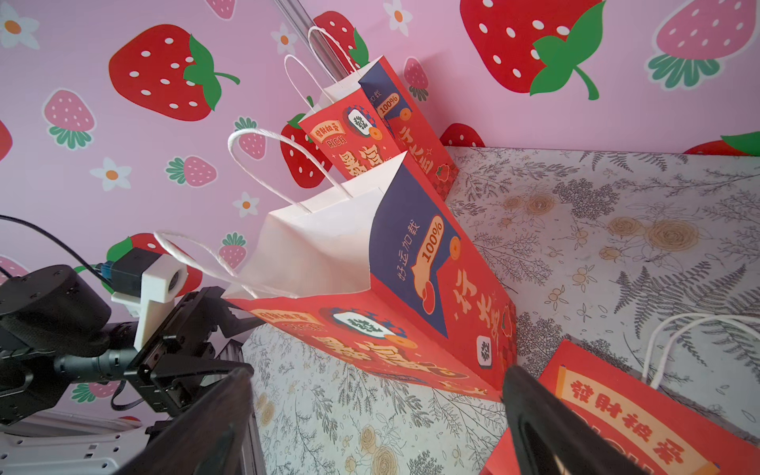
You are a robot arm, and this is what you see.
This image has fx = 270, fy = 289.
Q1. How far should the hand move laterally to line up with the bag located at (365,122)?
A. left: 2.1 centimeters
B. right: 2.1 centimeters
A1. A. left: 2.1 centimeters

Q2. Given the gripper's current pointing direction, how far ahead of the fingertips is the bag located at (365,122)?
A. 28.0 centimeters
B. 41.2 centimeters
A2. B. 41.2 centimeters

